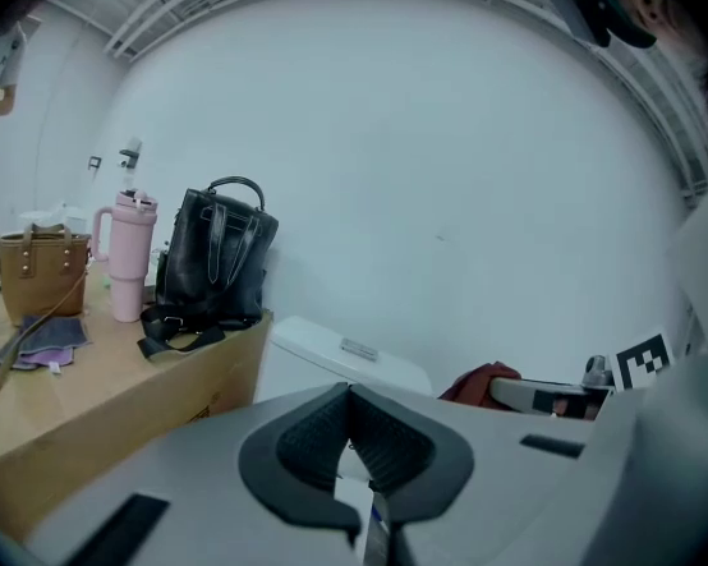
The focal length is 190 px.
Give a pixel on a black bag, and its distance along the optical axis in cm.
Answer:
(216, 256), 34.2 cm

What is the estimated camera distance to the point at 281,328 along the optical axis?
383 mm

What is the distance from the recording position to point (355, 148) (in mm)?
528

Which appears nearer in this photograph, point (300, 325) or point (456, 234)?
point (300, 325)

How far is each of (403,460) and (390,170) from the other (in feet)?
2.03

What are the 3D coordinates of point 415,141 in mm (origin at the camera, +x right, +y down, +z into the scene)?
(189, -433, 503)

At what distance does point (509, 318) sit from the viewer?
500mm

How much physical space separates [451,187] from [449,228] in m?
0.12

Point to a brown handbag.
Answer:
(42, 276)

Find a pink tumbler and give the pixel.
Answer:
(128, 256)

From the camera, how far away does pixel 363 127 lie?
520 mm

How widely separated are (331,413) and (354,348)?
0.32 metres

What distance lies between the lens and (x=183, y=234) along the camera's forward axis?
318 mm

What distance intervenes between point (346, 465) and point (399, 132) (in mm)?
941

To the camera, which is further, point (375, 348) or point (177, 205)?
point (177, 205)

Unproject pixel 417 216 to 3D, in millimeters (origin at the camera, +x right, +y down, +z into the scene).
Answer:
(178, -189, 519)

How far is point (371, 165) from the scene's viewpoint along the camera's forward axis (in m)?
0.53

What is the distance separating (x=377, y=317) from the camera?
54.9 centimetres

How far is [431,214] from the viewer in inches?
20.23
